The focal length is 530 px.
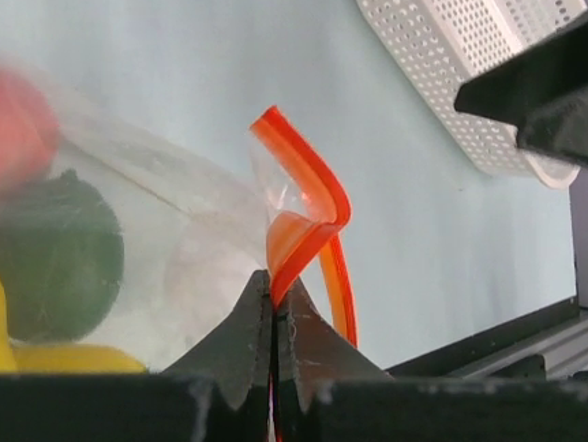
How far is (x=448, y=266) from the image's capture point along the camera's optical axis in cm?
57.6

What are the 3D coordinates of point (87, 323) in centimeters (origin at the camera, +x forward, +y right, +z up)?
(30.9, -12.1, -6.0)

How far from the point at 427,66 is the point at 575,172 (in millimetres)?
219

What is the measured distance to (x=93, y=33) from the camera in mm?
340

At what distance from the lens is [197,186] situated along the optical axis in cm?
38.3

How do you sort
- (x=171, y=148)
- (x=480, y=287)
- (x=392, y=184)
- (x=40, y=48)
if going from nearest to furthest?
1. (x=40, y=48)
2. (x=171, y=148)
3. (x=392, y=184)
4. (x=480, y=287)

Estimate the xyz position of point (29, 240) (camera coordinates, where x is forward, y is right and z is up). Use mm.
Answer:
(285, -144, -11)

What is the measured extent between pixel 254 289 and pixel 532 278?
652 mm

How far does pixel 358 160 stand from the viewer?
492 millimetres

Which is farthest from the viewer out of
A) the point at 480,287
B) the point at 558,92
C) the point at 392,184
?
the point at 480,287

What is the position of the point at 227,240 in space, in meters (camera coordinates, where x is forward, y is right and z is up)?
(0.394, -0.050, -0.015)

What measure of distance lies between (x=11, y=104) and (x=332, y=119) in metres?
0.266

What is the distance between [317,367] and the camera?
0.273 ft

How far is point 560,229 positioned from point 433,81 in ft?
1.210

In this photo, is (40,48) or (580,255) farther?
(580,255)

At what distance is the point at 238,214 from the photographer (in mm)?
404

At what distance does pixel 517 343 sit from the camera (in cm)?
67.1

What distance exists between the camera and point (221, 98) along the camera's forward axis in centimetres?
40.2

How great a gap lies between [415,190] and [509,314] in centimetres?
23.0

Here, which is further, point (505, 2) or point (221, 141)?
point (505, 2)

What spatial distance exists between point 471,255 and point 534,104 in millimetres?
361

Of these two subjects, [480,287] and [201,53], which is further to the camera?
[480,287]

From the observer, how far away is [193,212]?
14.92 inches
